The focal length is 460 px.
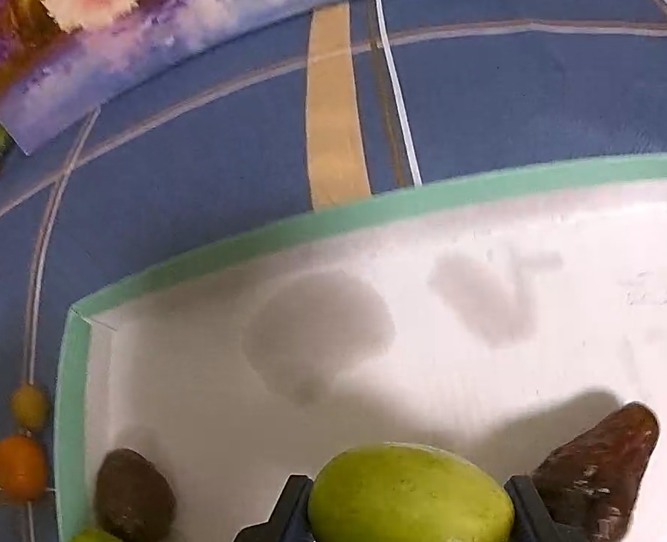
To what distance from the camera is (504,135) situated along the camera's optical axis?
0.611ft

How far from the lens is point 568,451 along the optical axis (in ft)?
0.357

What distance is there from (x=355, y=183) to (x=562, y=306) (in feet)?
0.324

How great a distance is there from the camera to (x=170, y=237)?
22.2 centimetres

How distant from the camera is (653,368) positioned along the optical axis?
0.421 ft

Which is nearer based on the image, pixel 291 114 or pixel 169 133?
pixel 291 114

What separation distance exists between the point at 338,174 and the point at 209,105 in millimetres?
122

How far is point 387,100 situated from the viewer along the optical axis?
21.5cm

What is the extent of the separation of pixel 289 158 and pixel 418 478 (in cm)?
16.4

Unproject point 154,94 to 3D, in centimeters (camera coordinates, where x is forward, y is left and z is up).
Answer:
(30.6, 13.5, 13.5)

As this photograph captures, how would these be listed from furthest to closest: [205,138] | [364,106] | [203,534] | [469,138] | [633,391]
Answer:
[205,138]
[364,106]
[469,138]
[203,534]
[633,391]

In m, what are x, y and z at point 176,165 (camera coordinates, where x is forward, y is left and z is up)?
(0.248, 0.090, 0.063)

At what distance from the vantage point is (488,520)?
8.1cm

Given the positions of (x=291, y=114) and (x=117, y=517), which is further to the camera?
(x=291, y=114)

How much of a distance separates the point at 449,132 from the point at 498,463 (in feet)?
0.461

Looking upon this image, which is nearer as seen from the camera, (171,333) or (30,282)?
(171,333)

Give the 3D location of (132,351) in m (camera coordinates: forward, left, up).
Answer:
(0.203, 0.097, -0.034)

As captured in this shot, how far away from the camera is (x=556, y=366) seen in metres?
0.141

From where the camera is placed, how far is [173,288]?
19.1cm

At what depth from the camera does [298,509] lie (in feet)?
0.303

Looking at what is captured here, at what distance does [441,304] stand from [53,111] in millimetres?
372

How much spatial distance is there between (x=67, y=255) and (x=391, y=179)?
0.203 metres

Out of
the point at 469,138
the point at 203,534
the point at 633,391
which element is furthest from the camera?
the point at 469,138
